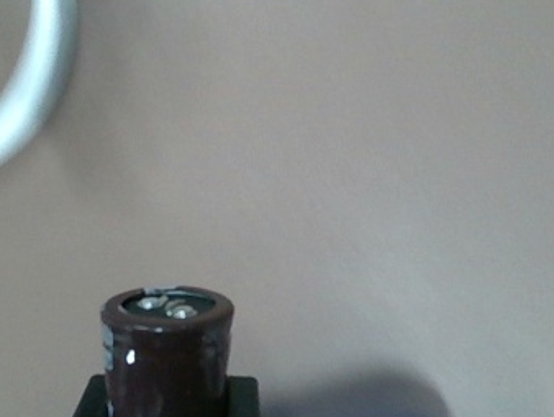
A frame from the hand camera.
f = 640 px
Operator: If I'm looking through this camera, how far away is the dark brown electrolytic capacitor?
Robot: About 5.0 inches.
